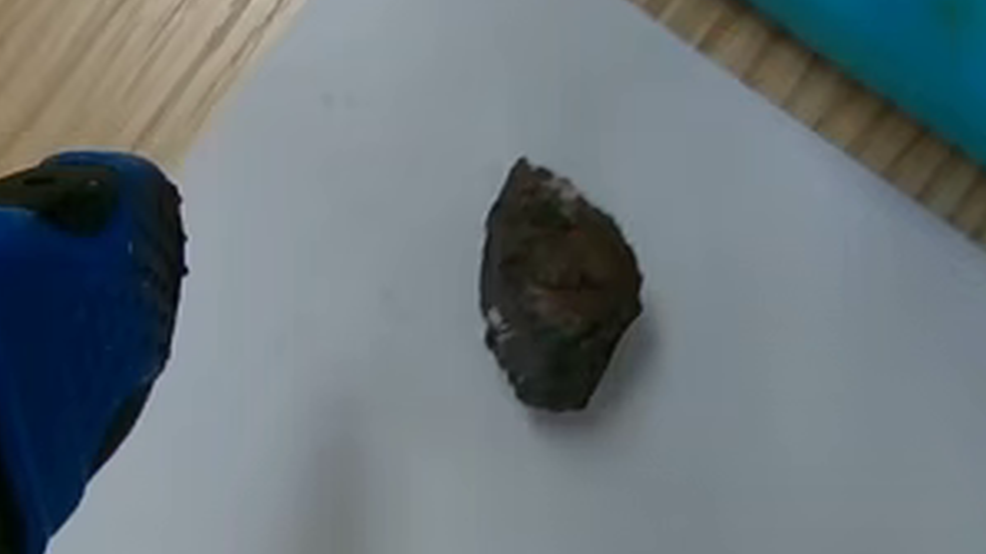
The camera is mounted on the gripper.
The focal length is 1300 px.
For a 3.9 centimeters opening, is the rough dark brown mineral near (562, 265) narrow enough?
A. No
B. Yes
B. Yes
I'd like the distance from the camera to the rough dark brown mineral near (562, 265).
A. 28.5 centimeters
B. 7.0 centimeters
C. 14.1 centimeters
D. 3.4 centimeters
C. 14.1 centimeters
